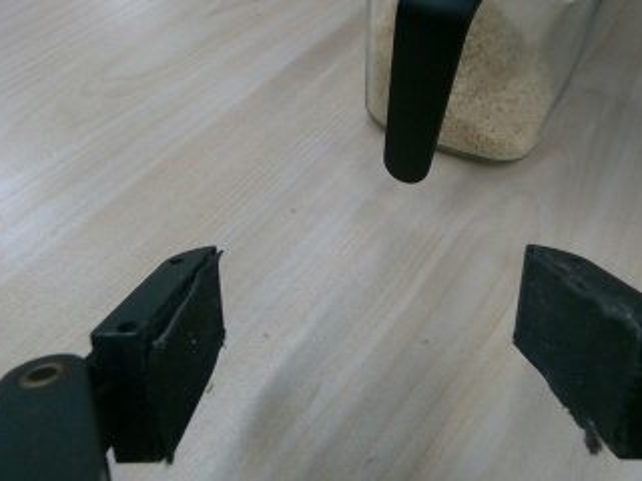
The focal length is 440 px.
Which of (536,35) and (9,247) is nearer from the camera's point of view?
(536,35)

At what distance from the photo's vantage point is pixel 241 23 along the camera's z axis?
0.791 ft

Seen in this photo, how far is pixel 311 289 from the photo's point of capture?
0.476 ft

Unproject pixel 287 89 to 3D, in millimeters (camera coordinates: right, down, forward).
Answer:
(-15, -71, 206)

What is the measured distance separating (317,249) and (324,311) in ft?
0.079

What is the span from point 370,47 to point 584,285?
118mm

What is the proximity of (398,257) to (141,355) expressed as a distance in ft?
0.330

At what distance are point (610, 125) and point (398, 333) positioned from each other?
133 millimetres

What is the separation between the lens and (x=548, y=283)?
0.279 ft

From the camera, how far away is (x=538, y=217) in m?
0.155

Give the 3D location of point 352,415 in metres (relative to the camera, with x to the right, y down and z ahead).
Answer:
(0.009, 0.049, 0.121)

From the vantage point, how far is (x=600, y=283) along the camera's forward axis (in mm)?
76

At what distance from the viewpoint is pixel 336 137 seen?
0.185m

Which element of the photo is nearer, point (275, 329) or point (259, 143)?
point (275, 329)

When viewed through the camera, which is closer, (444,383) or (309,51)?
(444,383)

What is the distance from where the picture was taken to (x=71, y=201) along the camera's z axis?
17.4cm

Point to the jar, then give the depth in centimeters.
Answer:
[496,103], 14.7 centimeters

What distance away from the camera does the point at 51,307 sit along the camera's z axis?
0.148m
